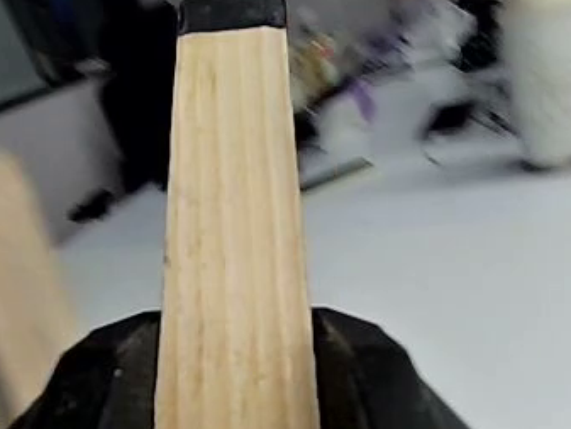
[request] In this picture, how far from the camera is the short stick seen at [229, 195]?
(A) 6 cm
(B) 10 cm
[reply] B
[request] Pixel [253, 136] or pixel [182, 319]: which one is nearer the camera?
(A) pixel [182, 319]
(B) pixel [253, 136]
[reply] A
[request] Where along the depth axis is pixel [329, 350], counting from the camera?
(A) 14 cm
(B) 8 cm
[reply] B
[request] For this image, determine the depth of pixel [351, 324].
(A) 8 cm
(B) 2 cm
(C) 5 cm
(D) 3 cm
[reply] A
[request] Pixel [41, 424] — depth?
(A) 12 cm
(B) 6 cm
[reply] B
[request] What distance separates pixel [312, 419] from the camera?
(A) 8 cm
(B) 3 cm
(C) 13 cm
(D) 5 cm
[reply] A
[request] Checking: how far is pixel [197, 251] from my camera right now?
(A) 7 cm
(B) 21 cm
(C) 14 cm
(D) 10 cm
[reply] D
